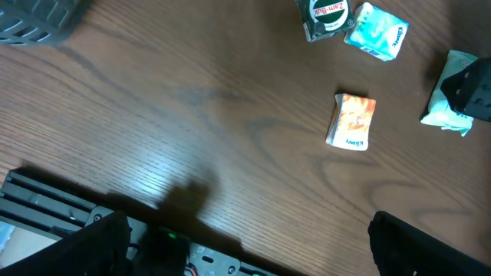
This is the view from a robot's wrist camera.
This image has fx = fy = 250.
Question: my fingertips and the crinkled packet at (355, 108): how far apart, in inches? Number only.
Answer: 11.5

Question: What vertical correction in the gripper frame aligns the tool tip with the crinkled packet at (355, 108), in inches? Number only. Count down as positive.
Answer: 1.5

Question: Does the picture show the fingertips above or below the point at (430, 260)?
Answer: above

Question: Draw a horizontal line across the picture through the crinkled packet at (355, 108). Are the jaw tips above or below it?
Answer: below

